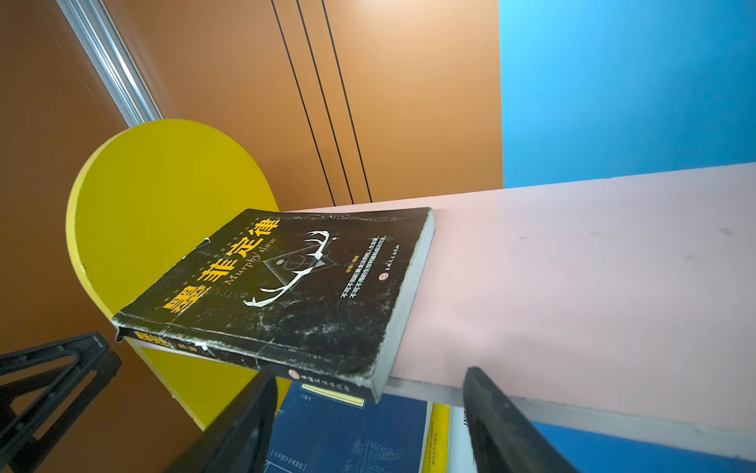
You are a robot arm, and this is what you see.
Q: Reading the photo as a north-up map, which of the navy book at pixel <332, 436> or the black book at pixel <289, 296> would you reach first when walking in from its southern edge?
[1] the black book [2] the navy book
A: 2
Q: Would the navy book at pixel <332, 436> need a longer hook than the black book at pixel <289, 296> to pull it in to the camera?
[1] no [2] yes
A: 2
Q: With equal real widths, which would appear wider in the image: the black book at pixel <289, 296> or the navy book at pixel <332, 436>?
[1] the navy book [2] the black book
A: 2
